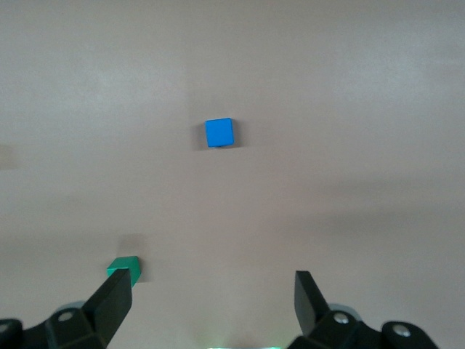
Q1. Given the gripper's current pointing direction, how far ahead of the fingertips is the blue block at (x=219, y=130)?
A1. Estimated 0.373 m.

